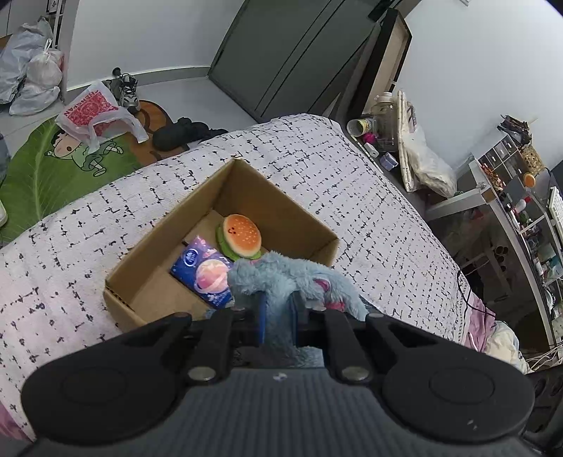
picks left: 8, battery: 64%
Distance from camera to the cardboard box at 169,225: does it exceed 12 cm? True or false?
True
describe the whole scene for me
An open cardboard box sits on a white table with dark speckles, holding a blue and pink packet and a round green and orange item. A black gripper in the foreground is at a fluffy light blue item next to the box. Behind the table there's a green mat with a cartoon figure and some plastic bags on the floor, plus a cluttered shelf on the right.
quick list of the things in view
cardboard box, fluffy blue item, blue and pink packet, round green and orange item, plastic bags, green mat, table, shelf, black gripper
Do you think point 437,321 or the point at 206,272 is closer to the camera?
The point at 206,272
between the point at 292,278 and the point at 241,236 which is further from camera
The point at 241,236
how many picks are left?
There are 8 picks left.
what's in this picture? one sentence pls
A black gripper is at a fluffy light blue item by an open cardboard box on a speckled white table, with a cluttered room behind.
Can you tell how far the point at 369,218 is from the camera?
53.2 cm
